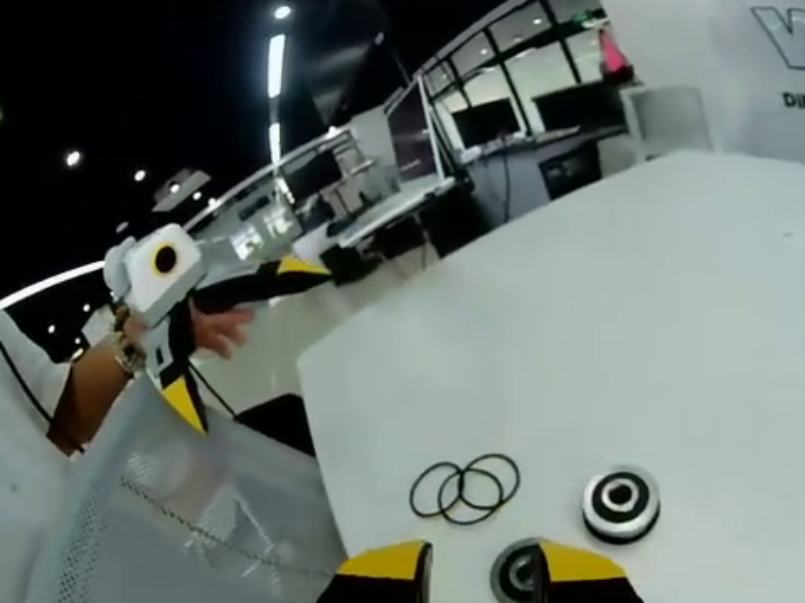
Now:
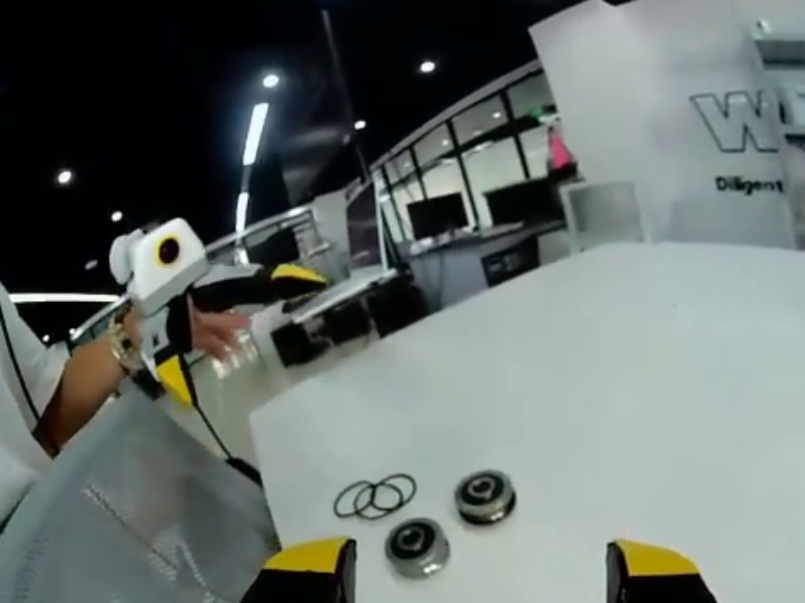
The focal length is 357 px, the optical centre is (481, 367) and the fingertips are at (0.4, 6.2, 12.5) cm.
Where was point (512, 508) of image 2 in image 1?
[656, 521]
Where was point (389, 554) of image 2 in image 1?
[499, 593]
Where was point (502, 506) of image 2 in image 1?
[646, 520]
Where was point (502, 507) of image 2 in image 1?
[646, 522]
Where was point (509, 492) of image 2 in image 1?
[654, 503]
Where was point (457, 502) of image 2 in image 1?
[587, 513]
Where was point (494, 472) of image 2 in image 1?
[632, 470]
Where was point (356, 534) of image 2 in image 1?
[440, 541]
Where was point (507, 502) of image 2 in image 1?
[652, 516]
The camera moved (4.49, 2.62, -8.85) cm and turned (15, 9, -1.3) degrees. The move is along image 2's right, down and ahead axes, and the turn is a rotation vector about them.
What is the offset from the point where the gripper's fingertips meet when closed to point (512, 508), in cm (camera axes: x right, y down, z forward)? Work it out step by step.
In image 1: (656, 521)
Lens distortion: too large to triangulate
Depth ≈ 23.9 cm
Right of the camera ≈ 2.2 cm
Down from the camera ≈ 10.0 cm
From the fingertips = (right, down, depth) - fingertips = (2.2, 10.0, 23.9) - (0.4, 6.2, 12.5) = (1.8, 3.8, 11.4) cm
Between the fingers? no
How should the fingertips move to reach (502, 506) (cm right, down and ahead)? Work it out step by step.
In image 1: (646, 520)
Lens distortion: too large to triangulate
Depth ≈ 23.1 cm
Right of the camera ≈ 1.5 cm
Down from the camera ≈ 9.5 cm
From the fingertips = (right, down, depth) - fingertips = (1.5, 9.5, 23.1) - (0.4, 6.2, 12.5) = (1.1, 3.3, 10.6) cm
Between the fingers? no
